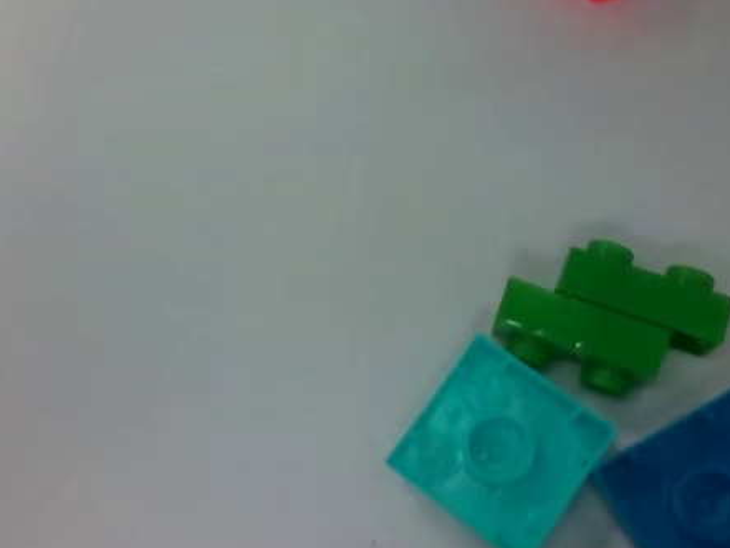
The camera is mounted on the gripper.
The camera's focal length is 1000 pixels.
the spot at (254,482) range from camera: 20.2 centimetres
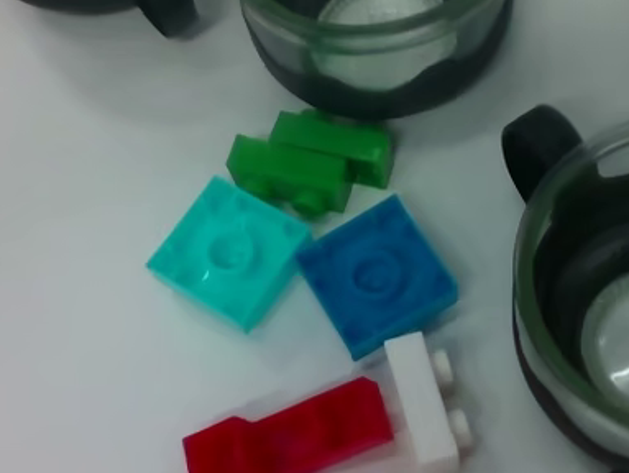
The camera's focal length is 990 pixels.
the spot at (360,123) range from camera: 26.9 centimetres
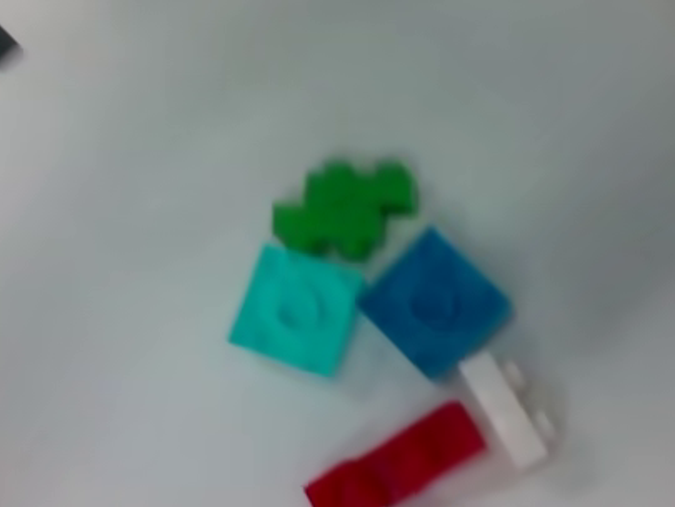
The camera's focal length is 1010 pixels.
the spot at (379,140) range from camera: 30.9 centimetres
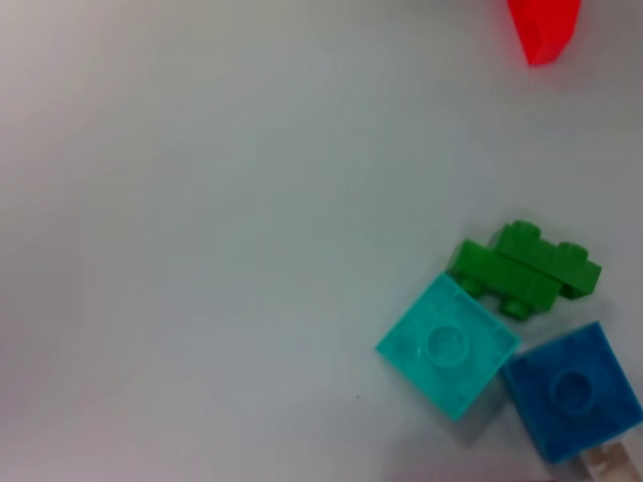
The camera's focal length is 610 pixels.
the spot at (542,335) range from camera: 19.3 centimetres
